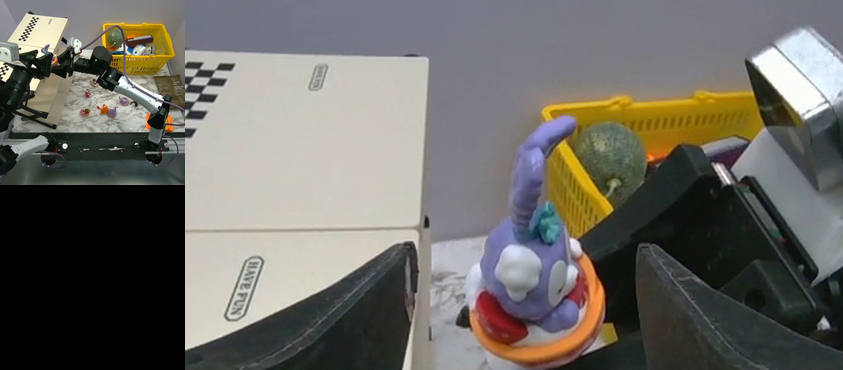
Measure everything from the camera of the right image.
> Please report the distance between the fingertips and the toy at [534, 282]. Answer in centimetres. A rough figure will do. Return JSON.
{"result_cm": 2}
